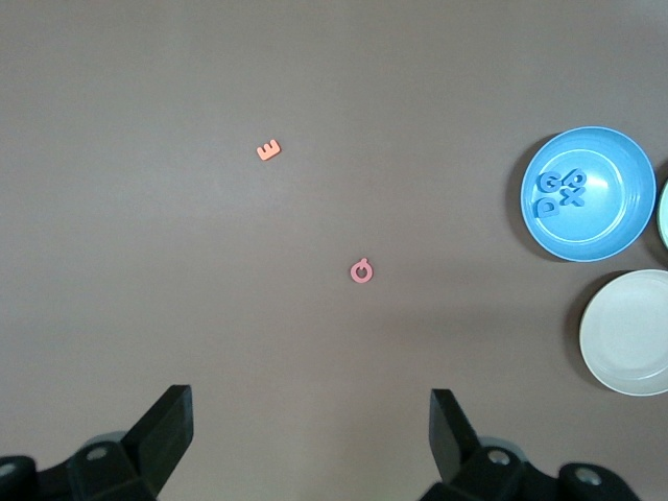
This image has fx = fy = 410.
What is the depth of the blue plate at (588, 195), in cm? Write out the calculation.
Physical size ≈ 19.8 cm
Edge pixels: (588, 126), (588, 261)
Size in pixels = 261 − 126 = 135 px
Depth = focal length × physical size / size in pixels = 410 × 19.8 / 135 = 60.1 cm
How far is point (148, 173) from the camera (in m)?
0.624
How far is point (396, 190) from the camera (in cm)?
62.0
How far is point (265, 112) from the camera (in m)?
0.613
